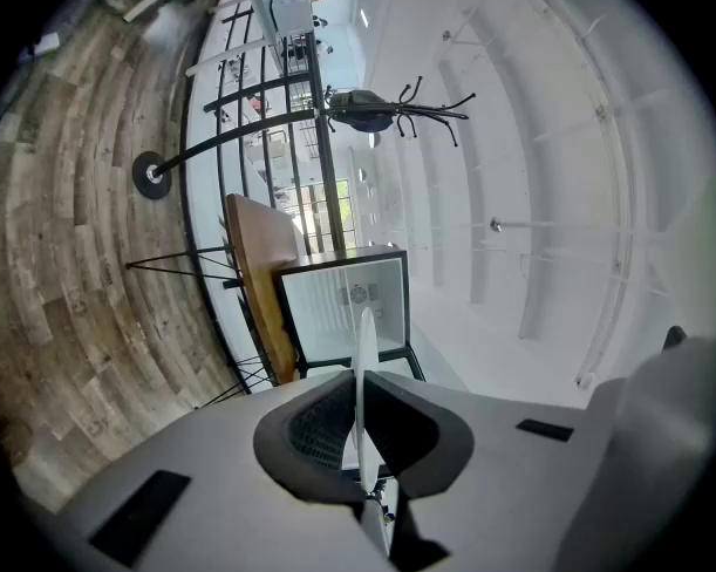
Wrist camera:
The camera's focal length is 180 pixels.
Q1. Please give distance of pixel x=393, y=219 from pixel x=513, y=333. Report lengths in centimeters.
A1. 414.1 cm

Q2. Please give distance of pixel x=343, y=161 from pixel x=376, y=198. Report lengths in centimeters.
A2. 145.1 cm

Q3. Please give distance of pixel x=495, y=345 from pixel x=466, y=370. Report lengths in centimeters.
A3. 94.2 cm

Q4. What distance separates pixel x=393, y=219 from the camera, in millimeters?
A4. 4935 mm

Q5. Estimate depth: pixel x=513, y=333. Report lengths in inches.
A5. 111.6 in

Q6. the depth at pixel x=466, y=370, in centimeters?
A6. 241.2 cm

